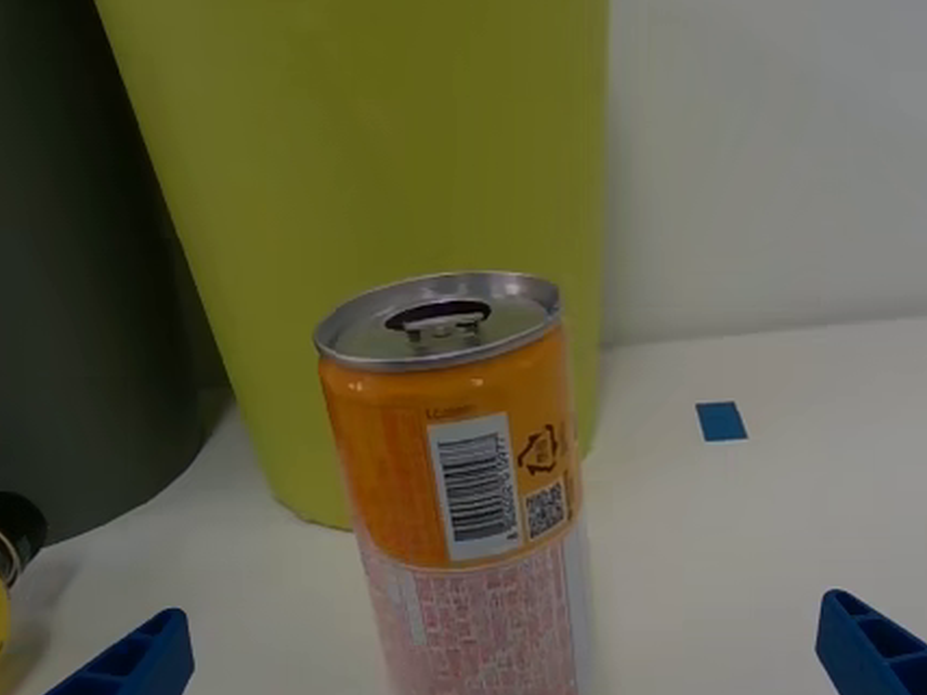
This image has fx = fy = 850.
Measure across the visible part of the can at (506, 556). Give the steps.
Physical size ≈ 4.8 cm
Edge pixels: (366, 578), (586, 545)
Size in pixels = √((586 - 366)² + (578 - 545)²) = 222 px
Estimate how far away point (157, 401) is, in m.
0.388
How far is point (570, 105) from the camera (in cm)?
29.6
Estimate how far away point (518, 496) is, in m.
0.165
